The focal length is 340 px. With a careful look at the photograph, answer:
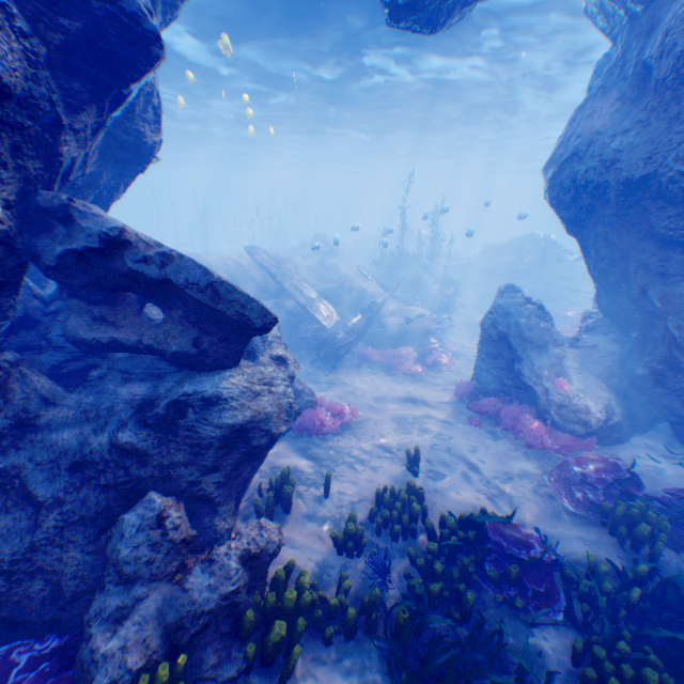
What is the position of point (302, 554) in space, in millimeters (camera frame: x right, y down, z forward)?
(-661, 3593, 5793)

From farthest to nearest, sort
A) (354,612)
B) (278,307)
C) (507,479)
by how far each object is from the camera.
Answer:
1. (278,307)
2. (507,479)
3. (354,612)

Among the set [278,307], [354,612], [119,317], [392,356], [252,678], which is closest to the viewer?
[252,678]

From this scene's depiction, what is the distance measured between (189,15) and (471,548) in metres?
19.8

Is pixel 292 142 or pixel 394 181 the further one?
pixel 394 181

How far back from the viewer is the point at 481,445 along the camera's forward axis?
29.3 feet

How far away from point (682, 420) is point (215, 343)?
11409 mm

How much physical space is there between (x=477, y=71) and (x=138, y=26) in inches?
746

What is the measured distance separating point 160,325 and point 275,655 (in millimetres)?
4777

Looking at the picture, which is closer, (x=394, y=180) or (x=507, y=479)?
(x=507, y=479)

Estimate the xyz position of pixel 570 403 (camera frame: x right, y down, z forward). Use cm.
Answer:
(584, 157, 876)

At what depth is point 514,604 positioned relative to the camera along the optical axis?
502 cm

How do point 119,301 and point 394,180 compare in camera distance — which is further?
point 394,180

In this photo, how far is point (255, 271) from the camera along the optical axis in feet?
64.4

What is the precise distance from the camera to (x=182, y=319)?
17.1 feet

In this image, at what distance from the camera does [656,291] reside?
8039 mm

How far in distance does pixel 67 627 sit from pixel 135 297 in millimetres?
4515

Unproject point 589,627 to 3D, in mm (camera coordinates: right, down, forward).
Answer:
(3275, 3785, 4527)

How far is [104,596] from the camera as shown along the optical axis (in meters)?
3.66

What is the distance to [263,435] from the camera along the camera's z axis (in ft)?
18.2

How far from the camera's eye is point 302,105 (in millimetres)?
23750

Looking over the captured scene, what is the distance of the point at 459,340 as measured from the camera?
2173cm

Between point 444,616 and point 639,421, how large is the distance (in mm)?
8656
